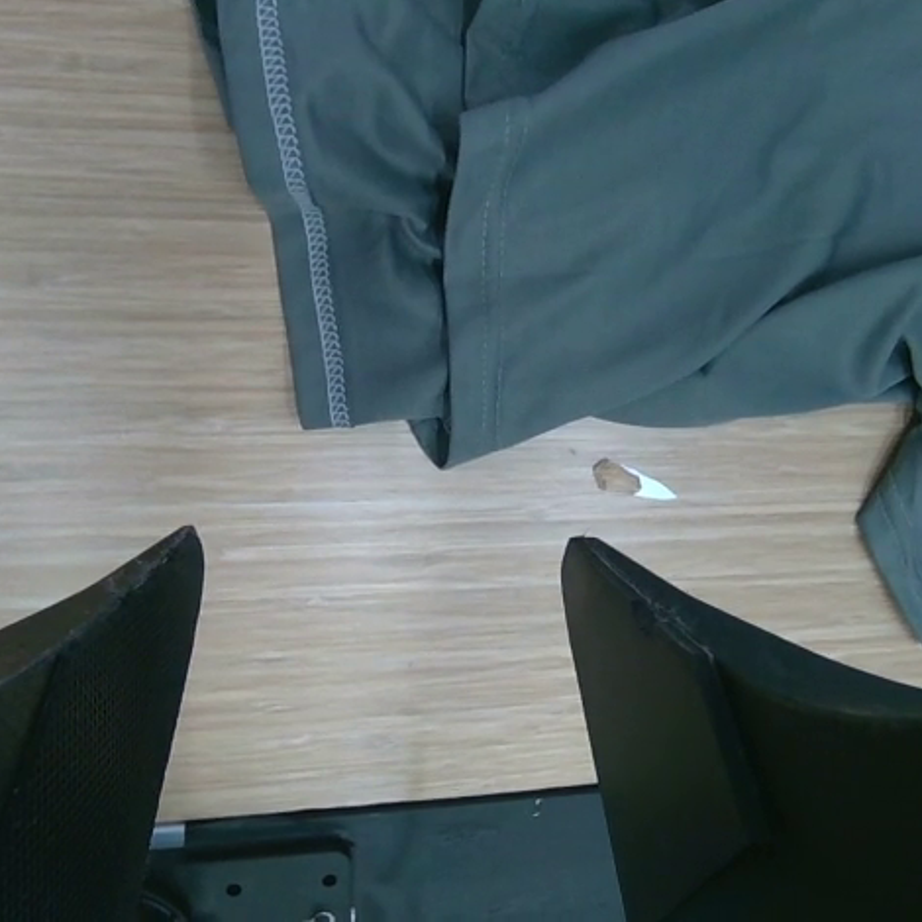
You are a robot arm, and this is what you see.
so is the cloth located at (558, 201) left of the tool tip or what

No

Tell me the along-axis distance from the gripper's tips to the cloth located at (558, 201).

0.168 m more.

